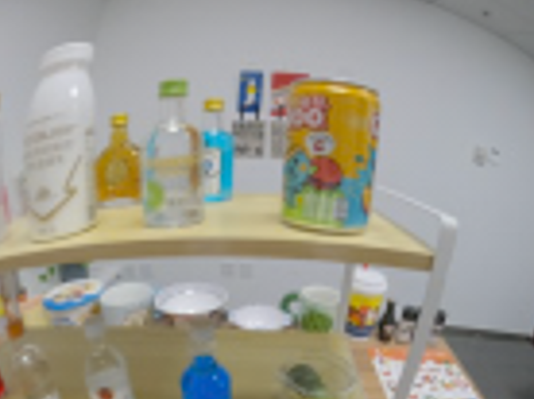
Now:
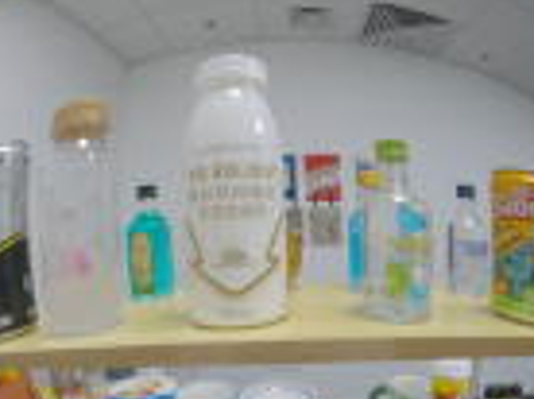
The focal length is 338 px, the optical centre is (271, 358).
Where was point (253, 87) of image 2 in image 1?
[78, 66]
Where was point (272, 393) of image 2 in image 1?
[186, 295]
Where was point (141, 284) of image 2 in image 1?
hidden
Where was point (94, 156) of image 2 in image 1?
out of view
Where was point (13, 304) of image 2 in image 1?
out of view
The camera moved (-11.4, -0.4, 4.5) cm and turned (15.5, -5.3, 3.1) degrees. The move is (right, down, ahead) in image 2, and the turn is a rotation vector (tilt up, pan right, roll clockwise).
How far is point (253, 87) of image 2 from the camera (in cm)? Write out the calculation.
Same point in image 1: (78, 66)
Lens distortion: too large to triangulate
Depth by eye ≈ 12.9 cm
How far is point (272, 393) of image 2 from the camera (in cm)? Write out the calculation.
Same point in image 1: (186, 295)
Lens distortion: small
With the camera's turn undone = (186, 295) rotated by (-15.5, 5.3, -3.1) degrees = (219, 391)
Disparity in x = 219 - 272 = -53 px
Pixels from centre = 219 - 271 = -52 px
Depth = (focal length * move right - pixels from centre * move ahead) / disparity = (338 * (-11.4) - (-52) * 4.5) / (-53) = (-3853.2 - (-234)) / (-53) = -3619.2 / (-53) = 68.3 cm
